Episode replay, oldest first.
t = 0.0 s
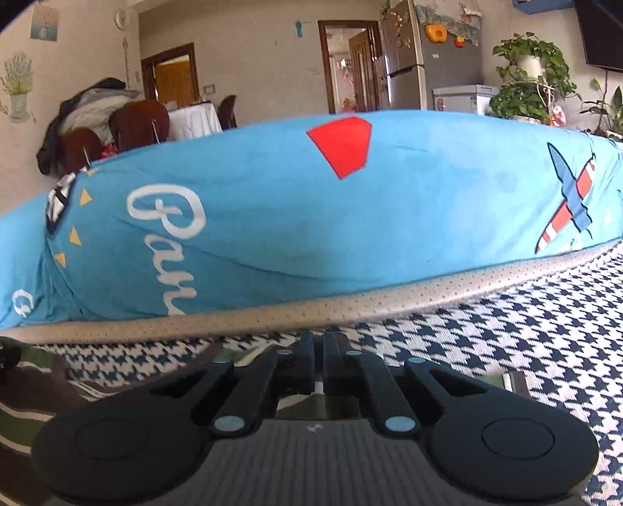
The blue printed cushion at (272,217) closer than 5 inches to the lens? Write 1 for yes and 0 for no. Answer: 0
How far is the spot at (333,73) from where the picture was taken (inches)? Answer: 133.7 inches.
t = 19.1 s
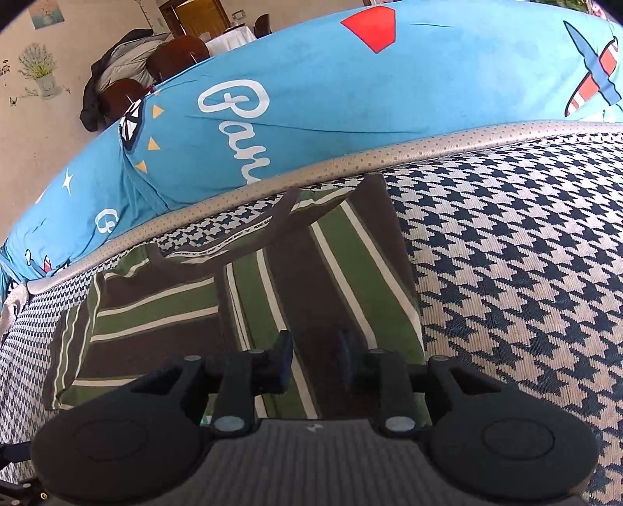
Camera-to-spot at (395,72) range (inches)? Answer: 9.5 inches.
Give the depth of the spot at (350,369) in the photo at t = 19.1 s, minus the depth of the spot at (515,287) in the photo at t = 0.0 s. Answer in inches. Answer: -6.0 inches.
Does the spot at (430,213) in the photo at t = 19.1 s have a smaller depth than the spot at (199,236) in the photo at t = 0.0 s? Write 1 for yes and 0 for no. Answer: 1
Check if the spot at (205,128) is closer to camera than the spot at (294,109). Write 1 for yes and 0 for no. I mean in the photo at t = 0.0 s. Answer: 1
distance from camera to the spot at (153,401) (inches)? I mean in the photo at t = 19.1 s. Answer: 2.3 inches.
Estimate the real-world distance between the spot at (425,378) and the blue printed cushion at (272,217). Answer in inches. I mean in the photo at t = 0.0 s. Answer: 8.1 inches.
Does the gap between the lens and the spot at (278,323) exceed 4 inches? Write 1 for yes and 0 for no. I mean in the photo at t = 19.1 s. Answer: 1
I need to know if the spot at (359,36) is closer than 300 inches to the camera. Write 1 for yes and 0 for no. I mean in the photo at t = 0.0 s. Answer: 1
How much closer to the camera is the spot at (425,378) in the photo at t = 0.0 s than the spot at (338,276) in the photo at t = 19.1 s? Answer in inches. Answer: 4.6 inches.
